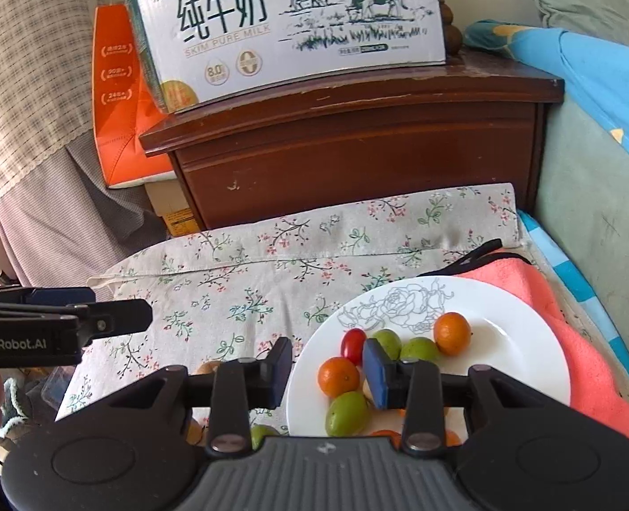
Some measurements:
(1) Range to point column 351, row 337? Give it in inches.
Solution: Roughly 9.7 in.
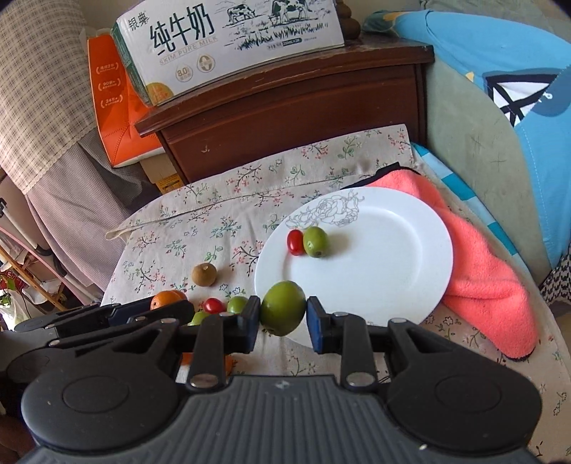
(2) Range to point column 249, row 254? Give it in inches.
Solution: Roughly 12.7 in.
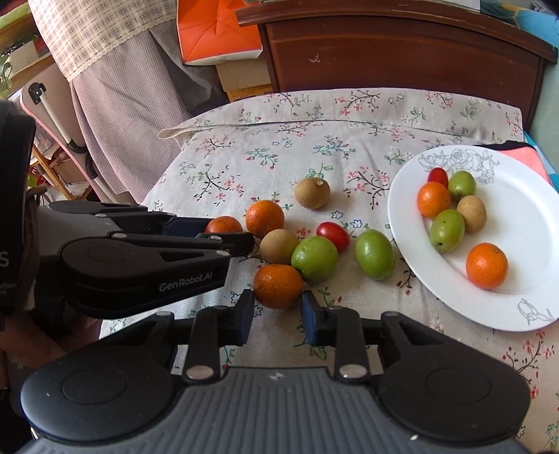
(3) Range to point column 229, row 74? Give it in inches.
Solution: Roughly 18.1 in.
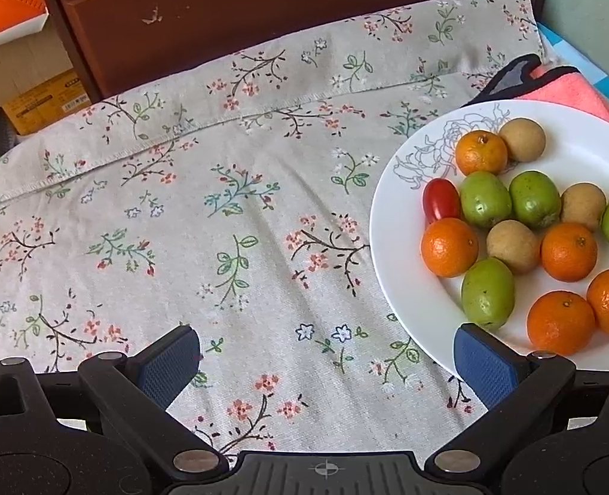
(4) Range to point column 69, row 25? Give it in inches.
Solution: Roughly 10.7 in.
